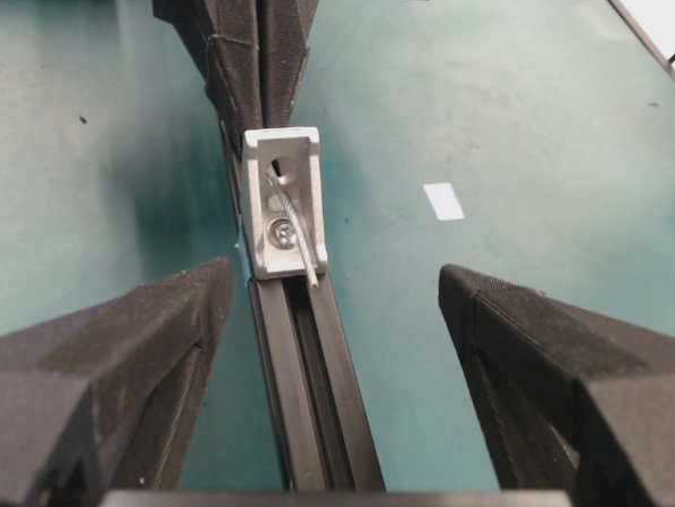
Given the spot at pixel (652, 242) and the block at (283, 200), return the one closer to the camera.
the block at (283, 200)

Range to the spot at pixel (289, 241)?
It's 7.5 inches away.

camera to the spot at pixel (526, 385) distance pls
I'd say 4.4 inches.

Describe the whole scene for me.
A dark, grooved rail lies on a blue-green surface, with a pale metal bracket attached to it that holds a screw and has a short wire across it. Dark gripper fingers reach in from the left and right, and a dark folded part sits above the bracket. A small white rectangle lies on the surface to the right.

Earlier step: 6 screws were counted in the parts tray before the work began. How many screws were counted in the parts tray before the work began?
There were 6 screws counted in the parts tray.

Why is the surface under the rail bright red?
The surface isn't red; it is a blue-green colour.

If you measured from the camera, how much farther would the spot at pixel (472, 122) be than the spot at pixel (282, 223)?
Close to 4.1 inches.

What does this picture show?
It shows a gripper's dark fingers on either side of a dark rail fitted with a pale metal bracket, on a blue-green surface.

